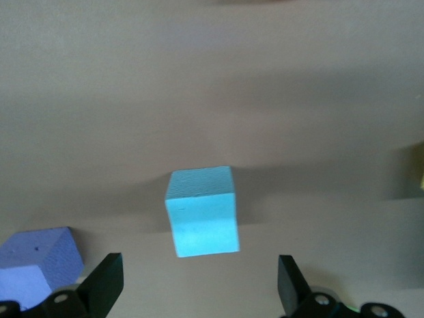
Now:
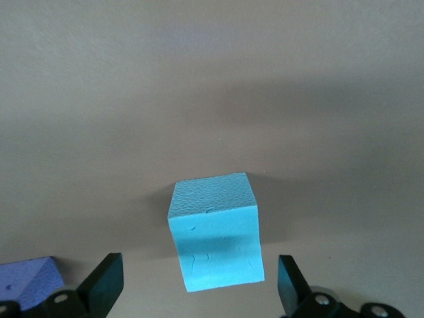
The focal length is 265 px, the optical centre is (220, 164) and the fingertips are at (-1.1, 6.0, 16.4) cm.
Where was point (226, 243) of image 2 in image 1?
[209, 221]
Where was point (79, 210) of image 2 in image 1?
[92, 190]
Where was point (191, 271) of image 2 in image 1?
[181, 241]
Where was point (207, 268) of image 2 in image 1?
[194, 240]
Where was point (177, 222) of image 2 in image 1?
[171, 203]
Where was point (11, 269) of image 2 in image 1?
[37, 235]
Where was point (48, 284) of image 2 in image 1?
[65, 249]
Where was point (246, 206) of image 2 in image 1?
[227, 193]
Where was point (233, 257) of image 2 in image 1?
[215, 233]
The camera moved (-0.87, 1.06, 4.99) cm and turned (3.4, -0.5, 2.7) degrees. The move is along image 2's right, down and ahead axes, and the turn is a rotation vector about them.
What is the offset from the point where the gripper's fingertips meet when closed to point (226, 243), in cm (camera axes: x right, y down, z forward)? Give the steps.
Match in image 1: (209, 221)
Lens distortion: small
Corrected for the turn = (209, 221) rotated by (-3.4, 0.5, -2.7) degrees = (214, 238)
Shift in x = 214 - 226 = -12 px
Pixels from centre = 214 - 220 = -6 px
Depth = (focal length * move right - pixels from centre * move ahead) / shift = (265 * (-0.87) - (-6) * 4.99) / (-12) = (-230.55 - (-29.94)) / (-12) = -200.61 / (-12) = 16.7 cm
Right of the camera = (x - centre x) * depth / focal length = (226 - 220) * 16.7 / 265 = 0.4 cm
Down from the camera = (y - centre y) * depth / focal length = (243 - 164) * 16.7 / 265 = 5.0 cm
Offset = (right, down, depth) - fingertips = (0.4, 5.0, 16.7) - (-1.1, 6.0, 16.4) = (1.5, -1.0, 0.3) cm
Between the fingers? maybe
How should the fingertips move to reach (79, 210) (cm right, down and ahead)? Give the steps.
Match in image 1: (92, 190)
Lens distortion: small
Corrected for the turn = (92, 190) rotated by (-3.4, 0.5, -2.7) degrees = (96, 212)
Shift in x = 96 - 79 = 17 px
Pixels from centre = 96 - 220 = -124 px
Depth = (focal length * move right - pixels from centre * move ahead) / shift = (265 * (-0.87) - (-124) * 4.99) / 17 = (-230.55 - (-618.76)) / 17 = 388.21 / 17 = 22.8 cm
Right of the camera = (x - centre x) * depth / focal length = (79 - 220) * 22.8 / 265 = -12.1 cm
Down from the camera = (y - centre y) * depth / focal length = (210 - 164) * 22.8 / 265 = 4.0 cm
Offset = (right, down, depth) - fingertips = (-12.1, 4.0, 22.8) - (-1.1, 6.0, 16.4) = (-11.0, -2.0, 6.4) cm
Between the fingers? no
